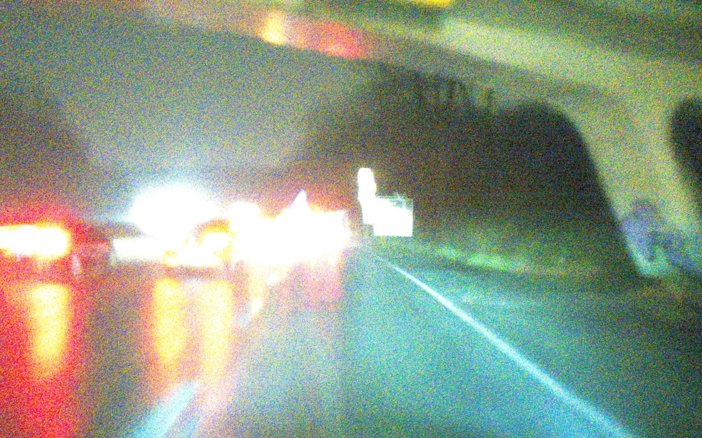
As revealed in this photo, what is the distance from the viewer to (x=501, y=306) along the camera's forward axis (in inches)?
436

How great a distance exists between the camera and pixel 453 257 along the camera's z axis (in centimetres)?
2684

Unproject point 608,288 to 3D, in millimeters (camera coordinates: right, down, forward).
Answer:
(6419, 1652, 15708)

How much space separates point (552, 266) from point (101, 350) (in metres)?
15.5

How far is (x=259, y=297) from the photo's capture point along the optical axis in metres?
11.8

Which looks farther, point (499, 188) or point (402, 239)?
point (402, 239)

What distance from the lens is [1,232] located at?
45.2 feet

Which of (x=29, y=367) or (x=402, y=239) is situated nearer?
(x=29, y=367)

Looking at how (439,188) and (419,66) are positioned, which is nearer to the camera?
(419,66)

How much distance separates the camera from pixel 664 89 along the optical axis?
16480mm

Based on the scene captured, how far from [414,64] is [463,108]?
28756 mm

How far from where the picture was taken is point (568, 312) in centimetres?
1156

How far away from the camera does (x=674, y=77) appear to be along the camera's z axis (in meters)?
16.6

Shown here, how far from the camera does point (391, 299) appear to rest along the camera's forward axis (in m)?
11.5

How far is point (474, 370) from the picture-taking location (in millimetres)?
6418

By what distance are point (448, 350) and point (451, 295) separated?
16.1 ft

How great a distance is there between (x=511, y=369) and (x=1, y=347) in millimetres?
5769

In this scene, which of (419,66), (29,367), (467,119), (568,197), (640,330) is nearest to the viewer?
(29,367)

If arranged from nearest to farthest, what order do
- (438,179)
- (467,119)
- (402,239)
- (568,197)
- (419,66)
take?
(419,66) < (568,197) < (402,239) < (467,119) < (438,179)

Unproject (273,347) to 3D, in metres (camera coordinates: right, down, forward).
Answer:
(-0.89, 1.42, 7.37)

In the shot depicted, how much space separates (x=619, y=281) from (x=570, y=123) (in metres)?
4.42

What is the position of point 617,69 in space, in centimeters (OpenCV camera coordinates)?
(676, -360, 1593)

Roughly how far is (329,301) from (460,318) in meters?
2.72
